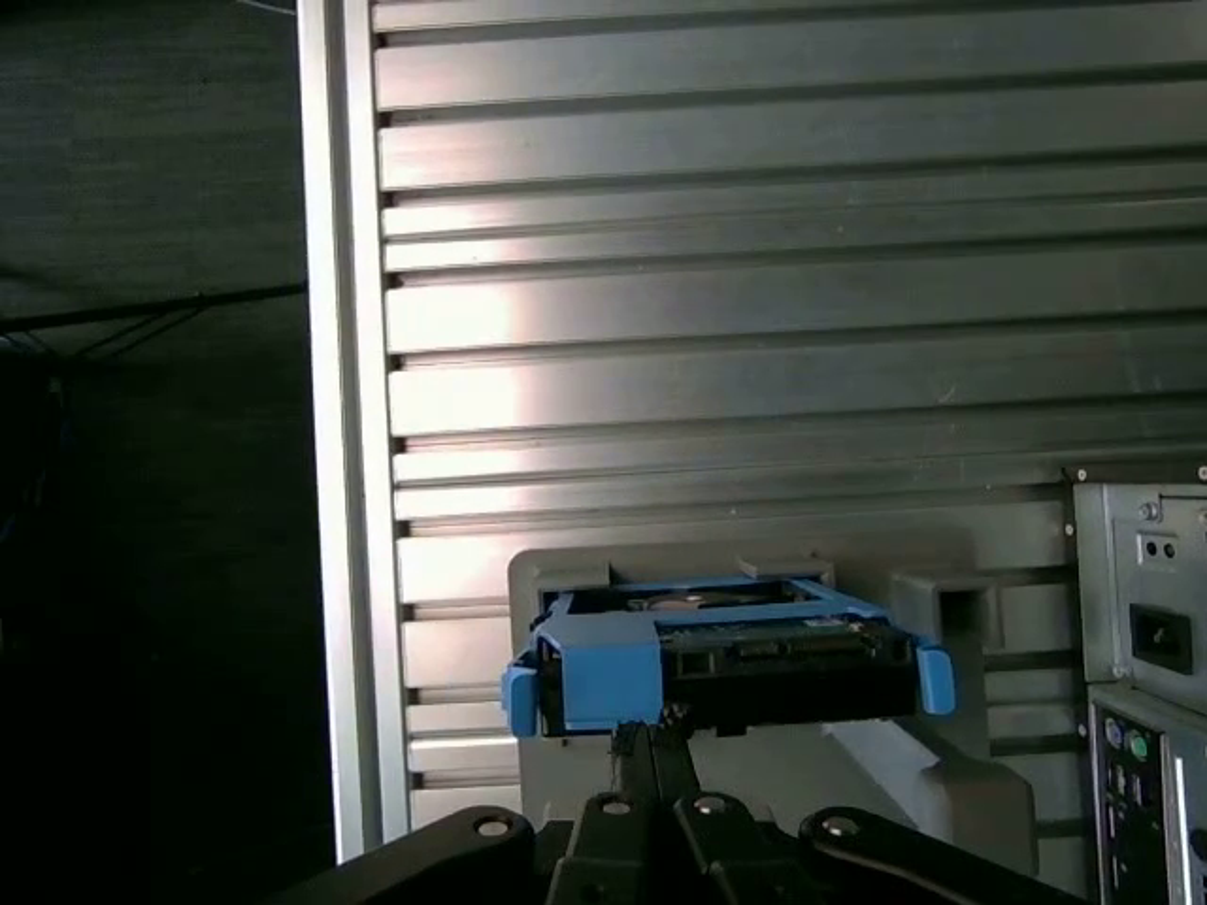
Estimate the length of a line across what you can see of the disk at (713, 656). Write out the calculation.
Real span ≈ 11.2 cm
Endpoints: (509, 662), (944, 651)
Apparent span = sqrt((944 - 509)^2 + (662 - 651)^2) = 435 px
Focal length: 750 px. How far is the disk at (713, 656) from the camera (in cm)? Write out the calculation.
Depth = focal length * real span / apparent span = 750 * 11.2 / 435 = 19.3 cm
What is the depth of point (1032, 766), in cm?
34.6
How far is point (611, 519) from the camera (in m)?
0.351
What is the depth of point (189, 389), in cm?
114.2
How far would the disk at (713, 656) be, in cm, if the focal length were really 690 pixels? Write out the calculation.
Depth = focal length * real span / apparent span = 690 * 11.2 / 435 = 17.8 cm
